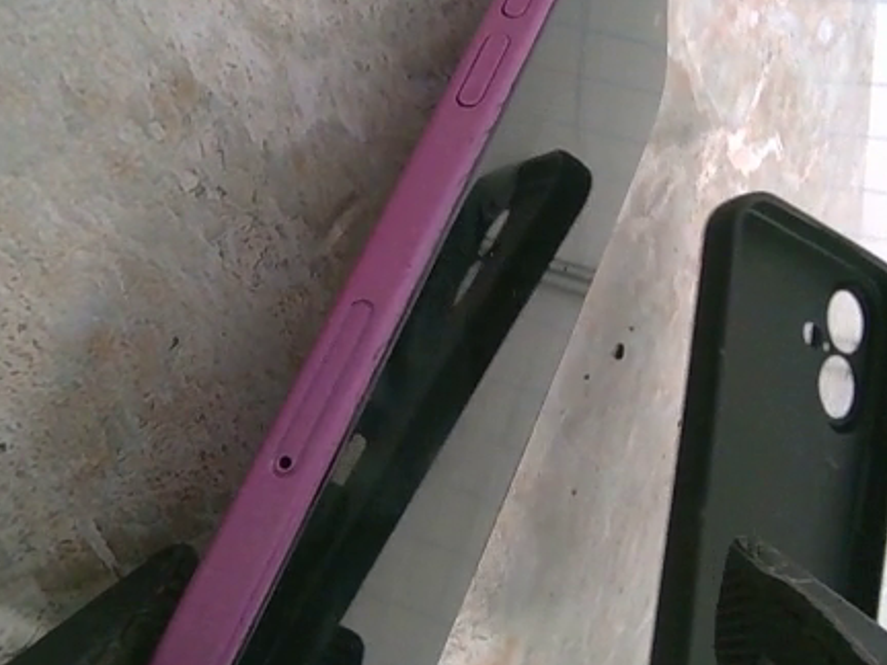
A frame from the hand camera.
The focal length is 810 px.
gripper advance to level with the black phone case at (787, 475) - 8 cm.
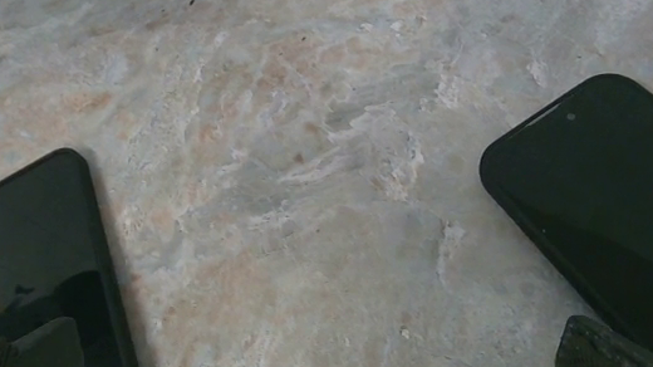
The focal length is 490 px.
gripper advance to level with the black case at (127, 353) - 8 cm.
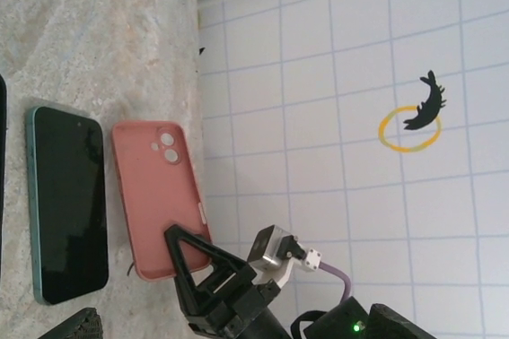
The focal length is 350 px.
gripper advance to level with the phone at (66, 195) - 17 cm.
